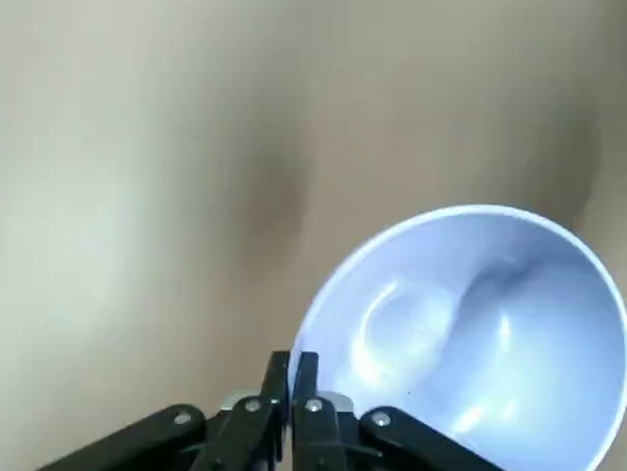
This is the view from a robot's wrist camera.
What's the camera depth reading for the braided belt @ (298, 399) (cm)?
I can't see the braided belt here.
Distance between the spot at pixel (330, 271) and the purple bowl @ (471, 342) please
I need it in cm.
Straight line: 13.2 centimetres.
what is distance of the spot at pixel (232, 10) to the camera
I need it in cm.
About 26.6 centimetres from the camera.
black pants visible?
no
